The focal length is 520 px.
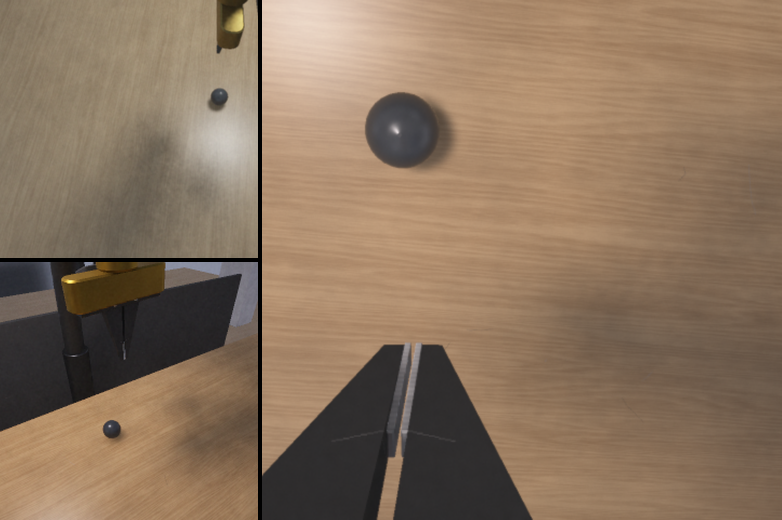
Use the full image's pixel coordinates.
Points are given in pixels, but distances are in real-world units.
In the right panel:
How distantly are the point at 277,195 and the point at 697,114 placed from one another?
9.89 inches

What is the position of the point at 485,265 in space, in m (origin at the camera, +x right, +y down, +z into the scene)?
(-0.024, 0.004, 0.328)

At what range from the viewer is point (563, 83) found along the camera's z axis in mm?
297

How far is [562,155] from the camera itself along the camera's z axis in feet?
1.020

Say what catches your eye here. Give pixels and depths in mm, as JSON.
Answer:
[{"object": "ball", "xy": [402, 130], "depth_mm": 255}]

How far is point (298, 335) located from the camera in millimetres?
326

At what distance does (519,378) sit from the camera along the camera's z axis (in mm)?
359

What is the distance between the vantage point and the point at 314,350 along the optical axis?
1.087ft

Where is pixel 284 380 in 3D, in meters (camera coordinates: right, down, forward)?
(-0.160, 0.081, 0.336)

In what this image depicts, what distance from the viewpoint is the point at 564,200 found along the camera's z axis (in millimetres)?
320

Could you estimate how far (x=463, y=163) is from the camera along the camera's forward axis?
0.304m

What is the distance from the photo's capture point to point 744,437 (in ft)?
1.315
